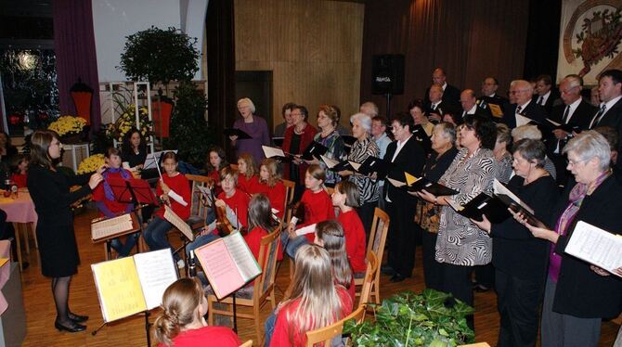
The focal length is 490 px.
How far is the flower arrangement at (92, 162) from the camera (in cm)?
634.4
